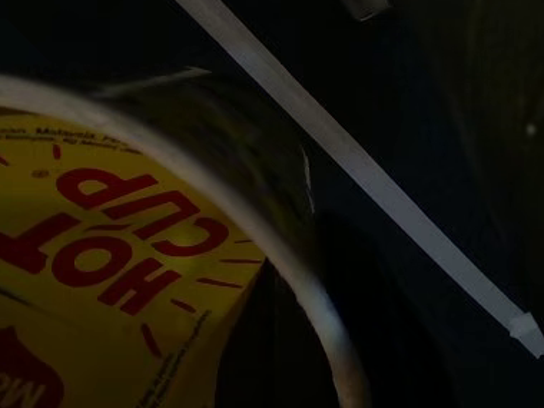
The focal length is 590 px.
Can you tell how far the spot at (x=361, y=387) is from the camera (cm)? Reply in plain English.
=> The distance from the camera to the spot at (x=361, y=387) is 6.3 cm.
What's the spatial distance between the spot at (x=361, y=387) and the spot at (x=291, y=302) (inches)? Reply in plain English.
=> distance from the spot at (x=361, y=387) to the spot at (x=291, y=302) is roughly 0.5 in
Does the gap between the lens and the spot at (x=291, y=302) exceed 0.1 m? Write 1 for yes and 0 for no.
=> 0
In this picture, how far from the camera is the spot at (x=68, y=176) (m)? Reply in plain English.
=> The range from the camera to the spot at (x=68, y=176) is 0.097 m.
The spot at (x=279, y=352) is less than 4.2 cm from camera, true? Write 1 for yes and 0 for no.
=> 0
